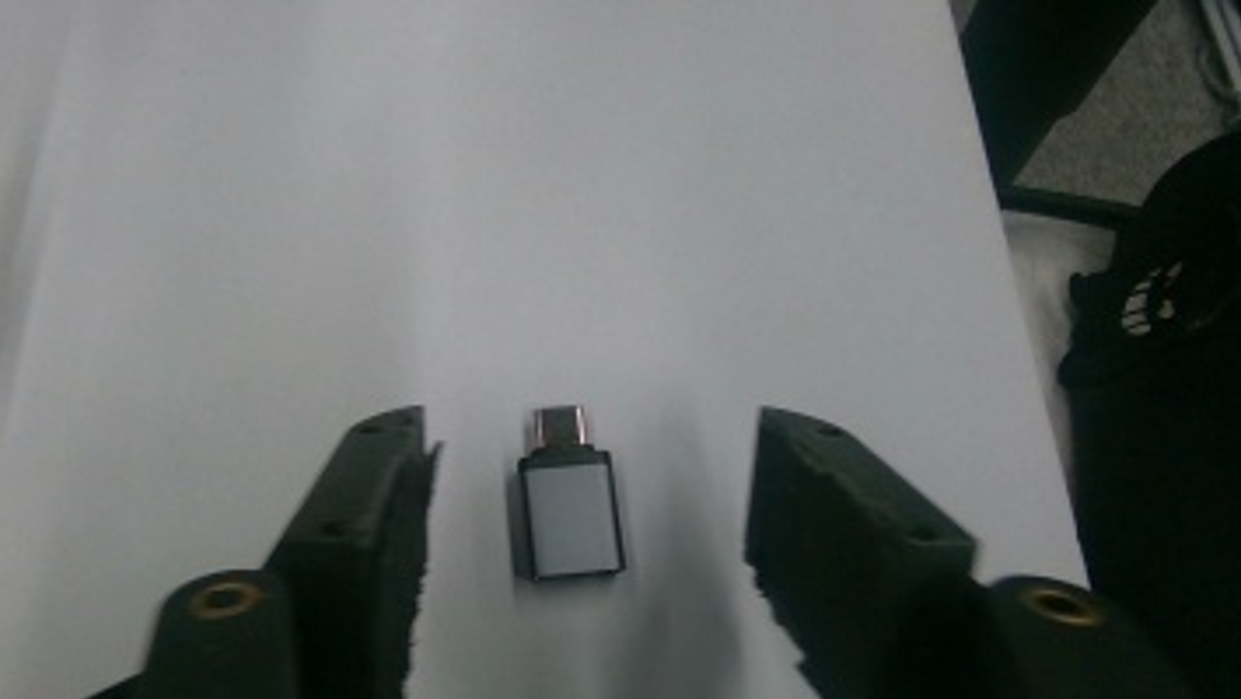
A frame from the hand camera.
length the small adapter please
(in millimeters) No need to be exact. Format: JSON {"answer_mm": 26}
Tell me the width of the small adapter in the real world. (in millimeters) No need to be exact. Format: JSON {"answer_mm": 14}
I'd like the distance from the camera to the small adapter. (in millimeters) No need to be exact. Format: JSON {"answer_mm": 115}
